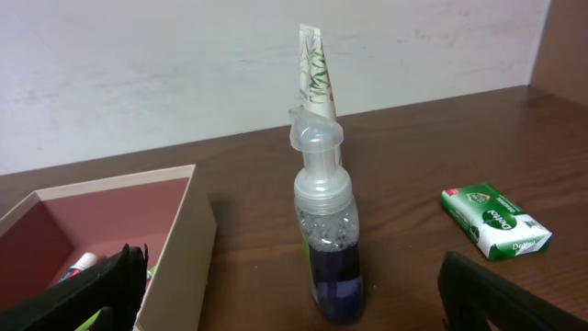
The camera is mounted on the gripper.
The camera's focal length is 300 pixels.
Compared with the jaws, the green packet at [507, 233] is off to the right.
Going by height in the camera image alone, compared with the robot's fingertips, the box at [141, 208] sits higher.
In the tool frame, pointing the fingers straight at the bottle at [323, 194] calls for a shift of 20 millimeters to the right and 27 millimeters down.
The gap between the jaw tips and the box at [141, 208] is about 311 millimeters.
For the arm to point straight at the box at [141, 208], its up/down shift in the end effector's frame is 122 millimeters down.
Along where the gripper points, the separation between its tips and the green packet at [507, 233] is 151 millimeters.
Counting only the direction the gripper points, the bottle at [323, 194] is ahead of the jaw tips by 95 millimeters.
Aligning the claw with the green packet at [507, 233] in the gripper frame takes 198 millimeters to the right and 100 millimeters down.
